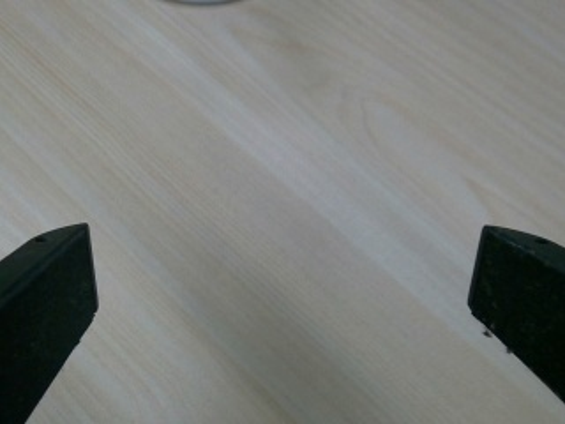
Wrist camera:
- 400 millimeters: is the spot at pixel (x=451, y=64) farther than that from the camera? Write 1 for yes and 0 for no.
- 0
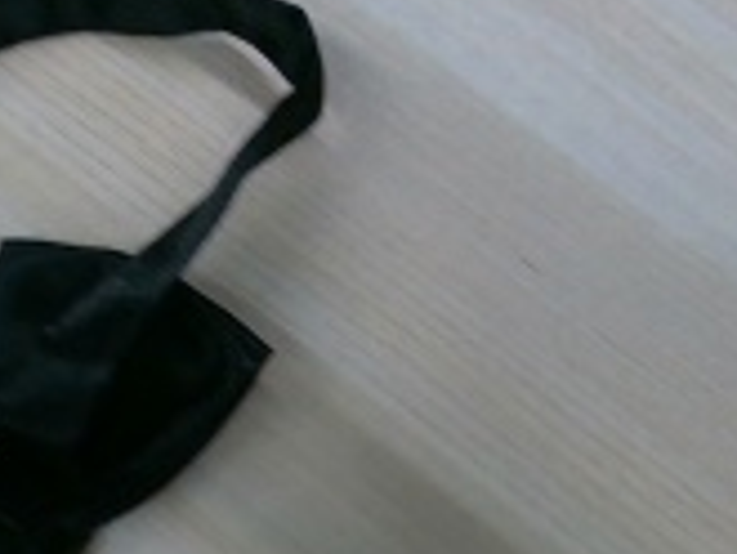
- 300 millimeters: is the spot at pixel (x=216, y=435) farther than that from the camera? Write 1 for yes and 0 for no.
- 0
